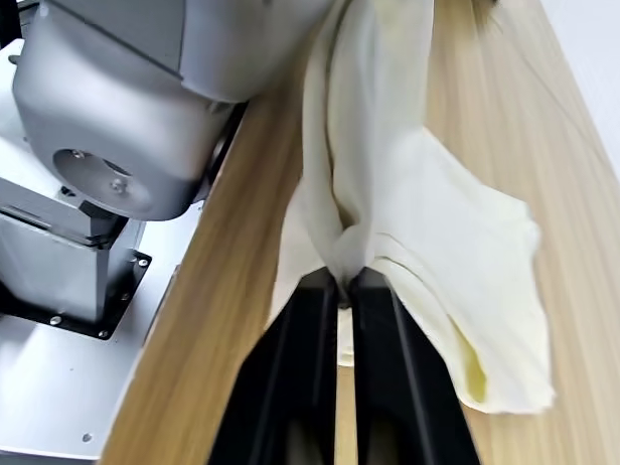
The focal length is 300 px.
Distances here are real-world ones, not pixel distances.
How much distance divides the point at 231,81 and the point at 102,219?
19.1cm

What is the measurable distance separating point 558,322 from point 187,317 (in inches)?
13.42

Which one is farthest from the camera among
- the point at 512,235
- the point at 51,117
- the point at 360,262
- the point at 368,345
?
the point at 512,235

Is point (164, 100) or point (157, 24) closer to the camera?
point (157, 24)

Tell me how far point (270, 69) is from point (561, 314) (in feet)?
1.146

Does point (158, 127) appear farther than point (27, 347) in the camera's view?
No

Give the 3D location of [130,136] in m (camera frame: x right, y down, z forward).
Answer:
(-0.089, -0.047, 0.156)

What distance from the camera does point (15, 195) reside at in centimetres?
21.8

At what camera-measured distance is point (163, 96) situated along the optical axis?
0.150 metres

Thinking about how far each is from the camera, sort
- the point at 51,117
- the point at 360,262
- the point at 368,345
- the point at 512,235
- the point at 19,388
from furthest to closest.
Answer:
the point at 19,388, the point at 512,235, the point at 51,117, the point at 360,262, the point at 368,345

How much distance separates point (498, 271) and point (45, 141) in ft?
1.097

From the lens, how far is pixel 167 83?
14.7 centimetres

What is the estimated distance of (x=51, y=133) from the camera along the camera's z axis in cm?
15.8

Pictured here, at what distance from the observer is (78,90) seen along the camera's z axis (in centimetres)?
14.1

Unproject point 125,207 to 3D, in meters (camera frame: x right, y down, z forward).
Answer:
(-0.123, -0.016, 0.207)

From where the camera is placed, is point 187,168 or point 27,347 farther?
point 27,347

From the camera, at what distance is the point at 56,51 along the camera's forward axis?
13.4 centimetres

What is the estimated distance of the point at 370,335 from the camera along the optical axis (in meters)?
0.063

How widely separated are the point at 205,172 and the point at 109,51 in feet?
0.241

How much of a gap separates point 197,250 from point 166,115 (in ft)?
0.229

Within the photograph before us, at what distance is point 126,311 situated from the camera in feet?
2.498

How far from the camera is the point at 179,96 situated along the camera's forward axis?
152mm

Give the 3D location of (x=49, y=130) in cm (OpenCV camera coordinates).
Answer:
(-12.9, -5.1, 15.7)
